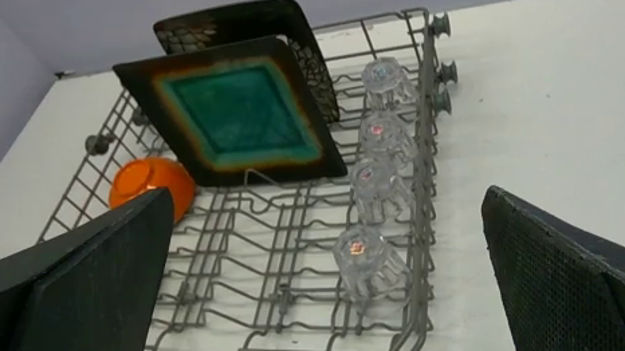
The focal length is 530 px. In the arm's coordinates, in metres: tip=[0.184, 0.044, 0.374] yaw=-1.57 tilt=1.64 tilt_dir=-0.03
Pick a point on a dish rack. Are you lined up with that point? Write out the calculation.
Dish rack: pixel (251, 298)
Spot straight below the gripper: below the picture
Error right in the picture: about -0.214 m
Error up in the picture: about 0.160 m
Picture right, in the arm's axes = (cos(yaw), sin(yaw)) = (cos(-1.57), sin(-1.57)) = (0.001, -1.000)
Picture up, in the arm's axes = (-sin(yaw), cos(yaw)) = (1.000, 0.001)
Move = error right * picture right + error up * picture up = -0.214 * (0.001, -1.000) + 0.160 * (1.000, 0.001) = (0.160, 0.214) m
New position = tip + move = (0.184, 0.044) + (0.160, 0.214) = (0.344, 0.258) m
Distance to move = sqrt(0.160^2 + 0.214^2) = 0.267 m
Lined up (within 0.02 m)? 0.267 >= 0.02, so no
